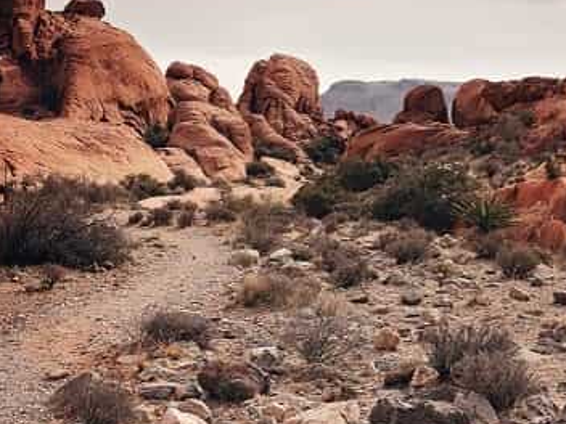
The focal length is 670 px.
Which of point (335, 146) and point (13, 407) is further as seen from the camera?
point (335, 146)

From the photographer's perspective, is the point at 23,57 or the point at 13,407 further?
the point at 23,57

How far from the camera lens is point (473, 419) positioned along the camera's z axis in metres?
5.41

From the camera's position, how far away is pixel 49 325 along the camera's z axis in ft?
29.4

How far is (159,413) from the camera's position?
601 centimetres

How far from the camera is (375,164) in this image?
27858 mm

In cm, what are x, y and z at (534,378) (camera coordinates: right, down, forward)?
(248, 165, 639)

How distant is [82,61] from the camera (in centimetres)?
3844

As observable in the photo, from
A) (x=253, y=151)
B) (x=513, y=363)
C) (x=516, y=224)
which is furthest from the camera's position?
(x=253, y=151)

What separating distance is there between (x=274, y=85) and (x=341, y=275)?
47.0 metres

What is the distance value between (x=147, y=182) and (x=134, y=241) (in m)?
15.1

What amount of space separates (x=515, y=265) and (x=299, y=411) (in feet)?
23.5

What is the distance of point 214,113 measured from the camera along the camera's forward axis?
45.6 metres

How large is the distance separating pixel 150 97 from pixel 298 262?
3090 centimetres

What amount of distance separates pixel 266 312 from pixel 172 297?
178 centimetres

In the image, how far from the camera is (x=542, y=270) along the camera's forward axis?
12.3 metres

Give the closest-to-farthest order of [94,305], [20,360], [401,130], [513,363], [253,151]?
[513,363], [20,360], [94,305], [401,130], [253,151]

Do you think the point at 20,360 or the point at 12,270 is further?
the point at 12,270

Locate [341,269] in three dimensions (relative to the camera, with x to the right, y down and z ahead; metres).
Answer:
(1.05, 1.01, 11.81)

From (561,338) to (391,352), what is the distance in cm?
212

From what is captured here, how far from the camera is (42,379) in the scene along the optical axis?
274 inches

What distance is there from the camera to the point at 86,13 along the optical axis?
44.0 meters

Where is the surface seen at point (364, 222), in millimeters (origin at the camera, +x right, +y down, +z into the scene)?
(2371, 302, 19256)
